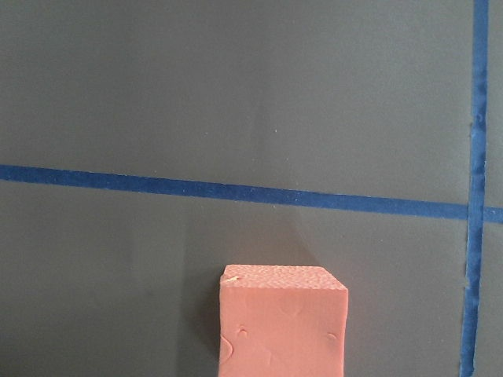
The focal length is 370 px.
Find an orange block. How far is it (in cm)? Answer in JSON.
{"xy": [284, 313], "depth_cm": 16.8}
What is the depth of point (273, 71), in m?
0.232
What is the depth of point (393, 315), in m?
0.225
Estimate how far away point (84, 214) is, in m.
0.224
